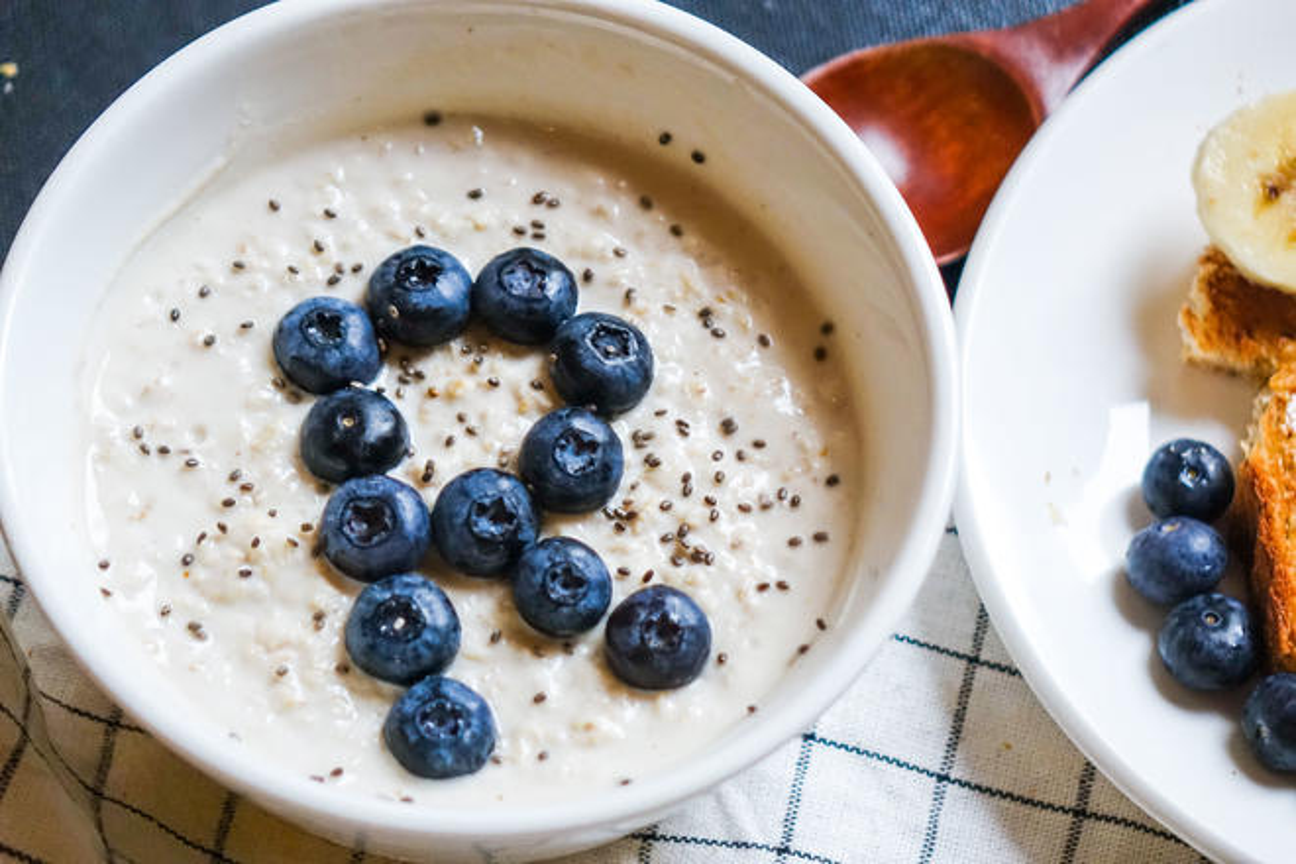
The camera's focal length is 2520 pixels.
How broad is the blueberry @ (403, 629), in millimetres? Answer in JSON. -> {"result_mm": 16}
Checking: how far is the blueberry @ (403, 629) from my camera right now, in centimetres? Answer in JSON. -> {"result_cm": 35.7}
